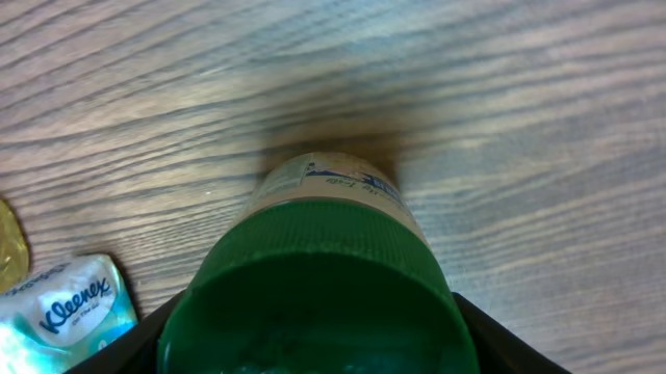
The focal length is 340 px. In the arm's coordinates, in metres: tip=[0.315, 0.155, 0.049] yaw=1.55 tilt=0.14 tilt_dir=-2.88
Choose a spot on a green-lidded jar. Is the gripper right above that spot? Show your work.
Green-lidded jar: pixel (317, 296)
Where the gripper would land: (335, 226)
Gap right in the image ≈ -0.001 m
Gap up in the image ≈ 0.023 m (measured parallel to the ground, though from here the point appears below the landing spot)
Image right, in the arm's axes = (cos(yaw), sin(yaw)) = (cos(1.55), sin(1.55)) = (0.021, 1.000)
Image up, in the arm's axes = (-sin(yaw), cos(yaw)) = (-1.000, 0.021)
Move = gap right × image right + gap up × image up = -0.001 × (0.021, 1.000) + 0.023 × (-1.000, 0.021) = (-0.023, -0.001) m
Goal = tip + move = (0.315, 0.155) + (-0.023, -0.001) = (0.292, 0.154) m
Length of the move = √((-0.023)² + (-0.001)²) = 0.023 m
Lined up (within 0.02 m)? 0.023 ≥ 0.02, so no
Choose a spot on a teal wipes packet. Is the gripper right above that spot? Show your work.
Teal wipes packet: pixel (66, 310)
Where the gripper would land: (335, 226)
Gap right in the image ≈ -0.105 m
Gap up in the image ≈ -0.025 m
Image right, in the arm's axes = (cos(yaw), sin(yaw)) = (cos(1.55), sin(1.55)) = (0.021, 1.000)
Image up, in the arm's axes = (-sin(yaw), cos(yaw)) = (-1.000, 0.021)
Move = gap right × image right + gap up × image up = -0.105 × (0.021, 1.000) + (-0.025) × (-1.000, 0.021) = (0.023, -0.106) m
Goal = tip + move = (0.315, 0.155) + (0.023, -0.106) = (0.338, 0.049) m
Length of the move = √(0.023² + (-0.106)²) = 0.108 m
Lined up (within 0.02 m)? 0.108 ≥ 0.02, so no
